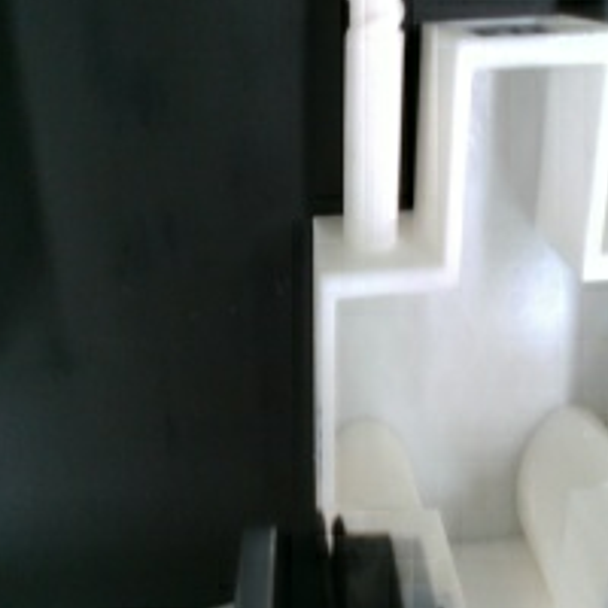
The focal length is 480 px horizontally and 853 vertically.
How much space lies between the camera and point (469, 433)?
166 mm

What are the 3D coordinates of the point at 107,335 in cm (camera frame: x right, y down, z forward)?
(-6.3, 0.6, 15.4)

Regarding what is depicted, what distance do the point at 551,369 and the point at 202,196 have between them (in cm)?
11.9

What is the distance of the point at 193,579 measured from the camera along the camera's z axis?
17.4 cm

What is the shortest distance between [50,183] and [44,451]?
2.07 inches

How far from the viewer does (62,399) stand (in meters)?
0.157

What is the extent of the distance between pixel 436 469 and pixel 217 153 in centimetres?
9.5

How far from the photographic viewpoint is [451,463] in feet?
0.550

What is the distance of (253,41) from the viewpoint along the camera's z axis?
137 mm

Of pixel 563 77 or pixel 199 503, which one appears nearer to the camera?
pixel 563 77

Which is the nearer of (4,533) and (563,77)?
(563,77)

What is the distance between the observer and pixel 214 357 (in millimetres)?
157

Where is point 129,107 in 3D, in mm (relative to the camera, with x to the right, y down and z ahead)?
(-51, -32, 139)

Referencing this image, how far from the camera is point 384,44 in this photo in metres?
0.122

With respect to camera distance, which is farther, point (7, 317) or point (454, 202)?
point (7, 317)

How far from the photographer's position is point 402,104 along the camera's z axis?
0.143 metres

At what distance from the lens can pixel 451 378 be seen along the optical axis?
0.161 metres

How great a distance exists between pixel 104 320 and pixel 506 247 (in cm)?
12.8

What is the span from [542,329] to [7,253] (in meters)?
0.170

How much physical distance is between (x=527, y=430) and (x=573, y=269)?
0.039 metres

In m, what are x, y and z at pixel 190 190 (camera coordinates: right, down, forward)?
(-0.035, -0.019, 0.145)
